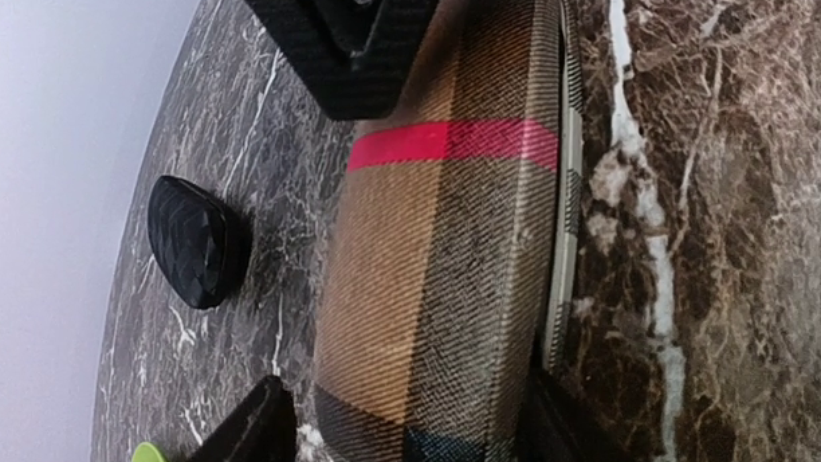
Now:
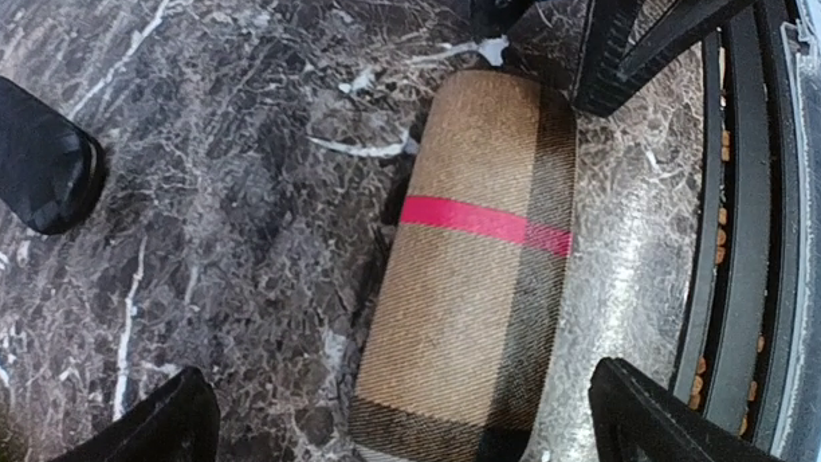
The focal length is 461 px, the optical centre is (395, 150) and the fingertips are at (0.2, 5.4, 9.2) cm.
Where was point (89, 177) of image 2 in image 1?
[223, 250]
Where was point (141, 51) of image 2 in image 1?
[265, 110]
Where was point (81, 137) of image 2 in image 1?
[212, 213]
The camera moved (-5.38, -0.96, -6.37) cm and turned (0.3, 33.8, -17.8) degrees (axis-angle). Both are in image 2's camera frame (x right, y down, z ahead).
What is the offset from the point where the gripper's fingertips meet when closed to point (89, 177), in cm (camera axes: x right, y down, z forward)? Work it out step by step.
Match in image 1: (223, 250)
Lens distortion: too large to triangulate
Depth ≈ 19.7 cm
Right of the camera ≈ -15.4 cm
Down from the camera ≈ 1.4 cm
From the fingertips = (right, down, depth) - fingertips = (-15.4, 1.4, 19.7) - (0.2, 5.4, 9.2) = (-15.6, -4.0, 10.5) cm
Is that point where the fingertips would close? no
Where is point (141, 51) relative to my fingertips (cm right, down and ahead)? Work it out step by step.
Match in image 1: (265, 110)
Lens distortion: too large to triangulate
Depth ≈ 26.0 cm
Right of the camera ≈ -16.3 cm
Down from the camera ≈ -6.3 cm
From the fingertips = (right, down, depth) - fingertips = (-16.3, -6.3, 26.0) - (0.2, 5.4, 9.2) = (-16.5, -11.7, 16.8) cm
Is that point where the fingertips would close? no
